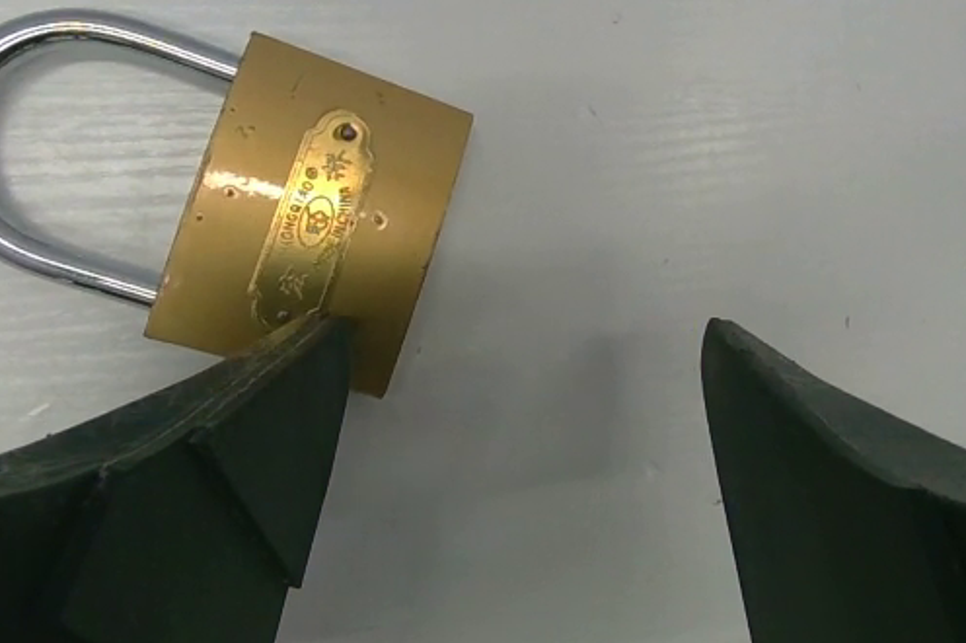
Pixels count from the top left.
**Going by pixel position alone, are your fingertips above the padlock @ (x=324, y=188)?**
No.

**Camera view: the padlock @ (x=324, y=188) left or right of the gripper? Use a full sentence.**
Relative to my fingers, the padlock @ (x=324, y=188) is on my left.

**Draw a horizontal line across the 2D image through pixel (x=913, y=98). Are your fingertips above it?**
No.

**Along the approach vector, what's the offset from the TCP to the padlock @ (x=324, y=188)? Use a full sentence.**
The gripper's remaining advance to be level with the padlock @ (x=324, y=188) is 2.8 cm.

